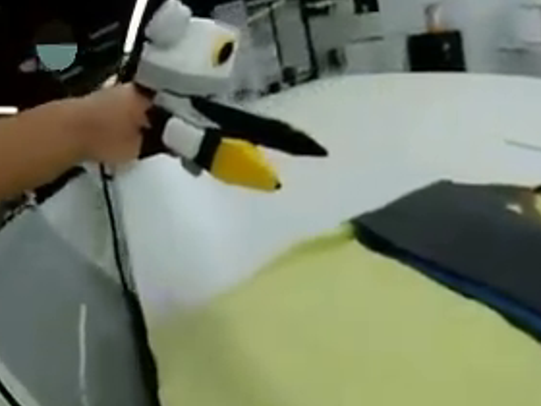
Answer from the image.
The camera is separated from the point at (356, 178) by 23.2 in.
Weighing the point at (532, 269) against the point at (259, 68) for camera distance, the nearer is the point at (532, 269).
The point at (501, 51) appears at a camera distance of 101.6 in.
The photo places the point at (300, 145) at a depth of 14.3 in.
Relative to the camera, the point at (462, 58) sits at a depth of 104.8 in.
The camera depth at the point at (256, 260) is 18.1 in.
